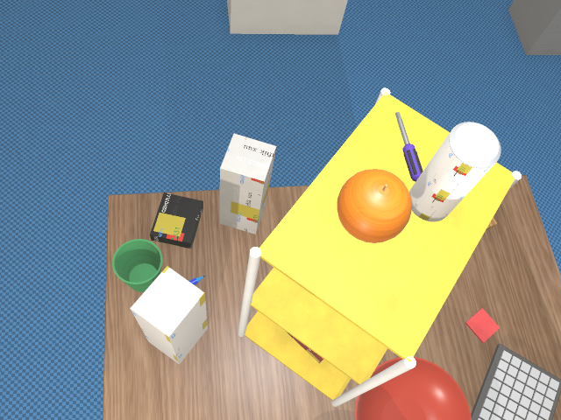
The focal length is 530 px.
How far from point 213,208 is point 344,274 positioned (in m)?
0.496

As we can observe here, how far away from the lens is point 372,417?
88.1 centimetres

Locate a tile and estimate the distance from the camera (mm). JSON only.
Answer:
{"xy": [482, 325], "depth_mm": 973}

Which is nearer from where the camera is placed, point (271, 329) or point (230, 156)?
point (230, 156)

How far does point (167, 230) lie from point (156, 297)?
25.8 cm

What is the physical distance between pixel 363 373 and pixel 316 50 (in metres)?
1.808

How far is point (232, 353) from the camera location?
912 mm

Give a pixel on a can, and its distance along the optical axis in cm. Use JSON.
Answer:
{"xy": [454, 171], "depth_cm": 51.6}

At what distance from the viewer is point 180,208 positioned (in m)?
0.987

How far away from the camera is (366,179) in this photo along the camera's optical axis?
0.549m

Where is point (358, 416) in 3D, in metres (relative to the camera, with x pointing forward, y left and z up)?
(0.856, -0.127, -0.335)

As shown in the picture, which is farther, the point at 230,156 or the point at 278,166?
the point at 278,166

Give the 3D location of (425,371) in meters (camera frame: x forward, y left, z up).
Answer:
(0.898, -0.248, -0.276)

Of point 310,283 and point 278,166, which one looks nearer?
point 310,283

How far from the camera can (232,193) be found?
0.888m

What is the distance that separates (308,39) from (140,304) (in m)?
1.832

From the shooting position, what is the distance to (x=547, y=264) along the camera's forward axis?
3.439ft

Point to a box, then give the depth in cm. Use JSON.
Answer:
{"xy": [177, 220], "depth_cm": 97.6}

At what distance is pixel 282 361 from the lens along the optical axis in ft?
2.981

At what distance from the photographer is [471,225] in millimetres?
619
